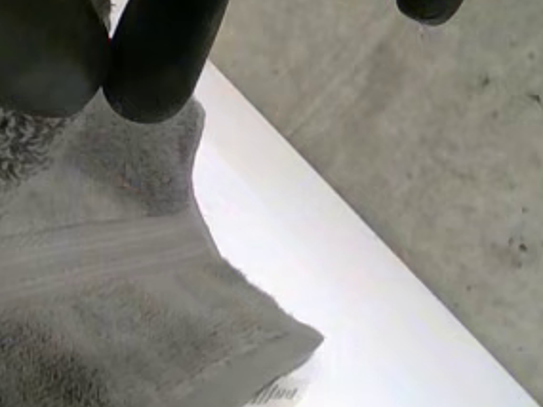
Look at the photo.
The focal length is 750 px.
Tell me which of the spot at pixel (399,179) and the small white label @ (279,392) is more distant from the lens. the spot at pixel (399,179)
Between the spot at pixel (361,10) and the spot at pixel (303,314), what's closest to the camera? the spot at pixel (303,314)
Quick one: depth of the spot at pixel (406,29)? about 26 in
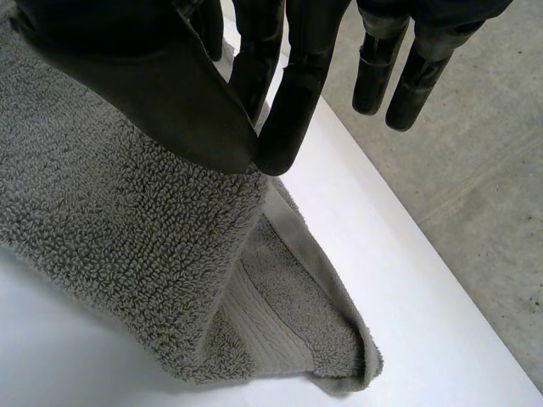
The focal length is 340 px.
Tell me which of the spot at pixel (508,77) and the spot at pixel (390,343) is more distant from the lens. the spot at pixel (508,77)
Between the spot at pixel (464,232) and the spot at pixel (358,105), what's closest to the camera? the spot at pixel (358,105)
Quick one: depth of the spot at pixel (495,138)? about 23 in
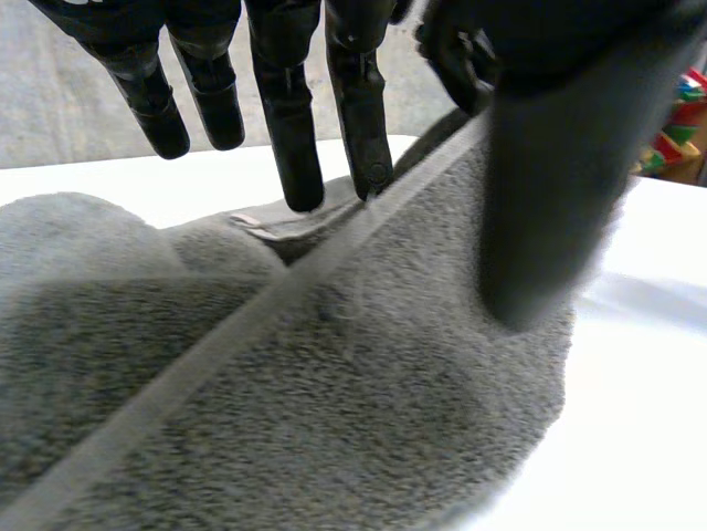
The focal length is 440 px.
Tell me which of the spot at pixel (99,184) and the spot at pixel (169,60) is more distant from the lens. the spot at pixel (169,60)
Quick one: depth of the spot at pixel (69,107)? about 23 in
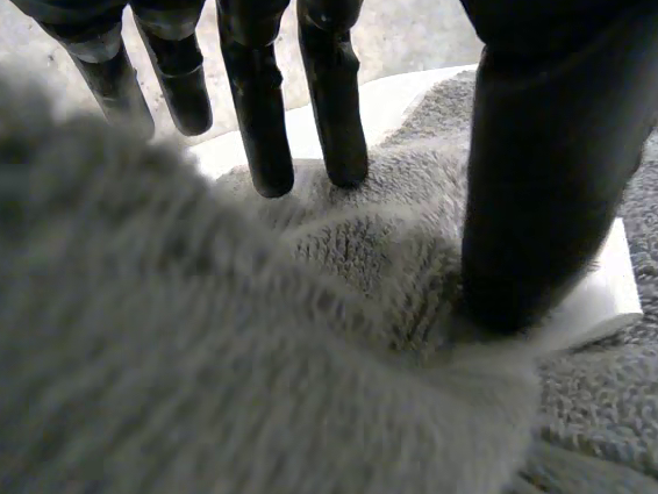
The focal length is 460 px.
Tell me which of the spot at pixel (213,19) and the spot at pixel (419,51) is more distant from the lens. the spot at pixel (419,51)
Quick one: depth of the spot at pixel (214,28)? about 26 in
